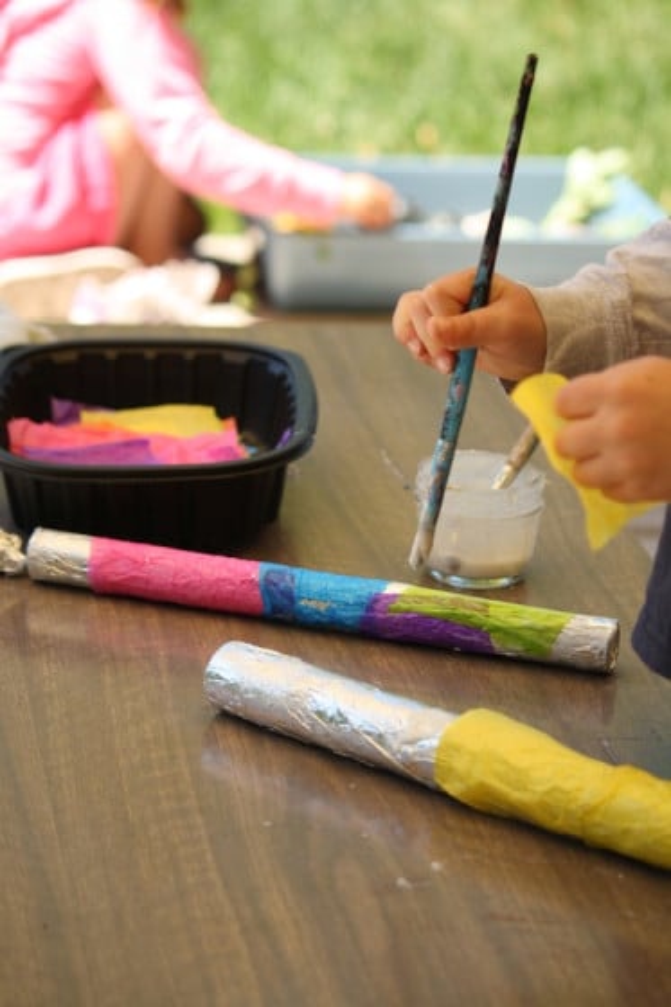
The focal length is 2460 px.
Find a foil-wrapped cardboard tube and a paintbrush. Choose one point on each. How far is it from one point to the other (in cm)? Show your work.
Foil-wrapped cardboard tube: at (324, 599), depth ≈ 111.2 cm
Paintbrush: at (468, 356), depth ≈ 107.0 cm
Difference across the image ≈ 12.4 cm
Depth difference = 111.2 - 107.0 = 4.2 cm
Straight-line distance = √(difference across the image² + depth difference²) = √(12.4² + 4.2²) = 13.1 cm
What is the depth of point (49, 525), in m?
1.184
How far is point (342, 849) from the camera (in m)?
0.960
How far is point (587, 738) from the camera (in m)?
1.040
